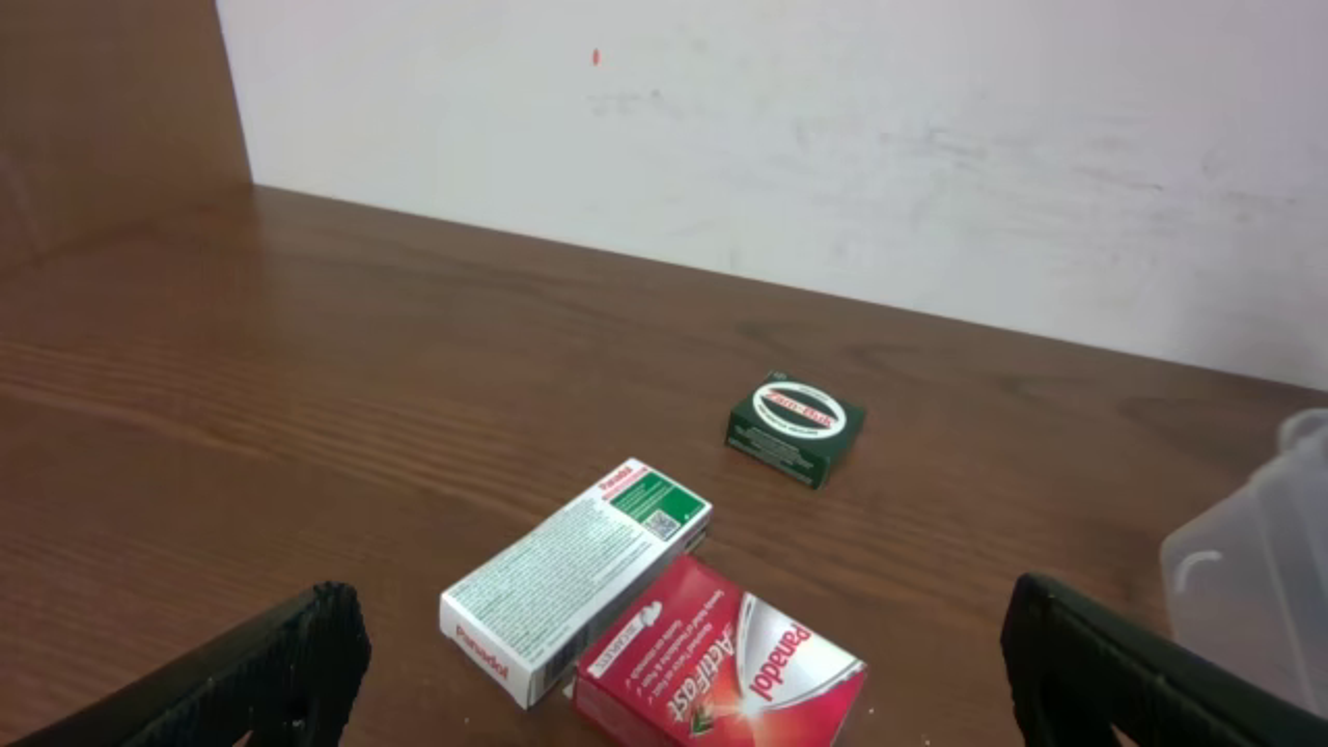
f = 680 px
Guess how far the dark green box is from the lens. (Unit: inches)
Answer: 15 inches
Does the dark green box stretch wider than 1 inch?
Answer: yes
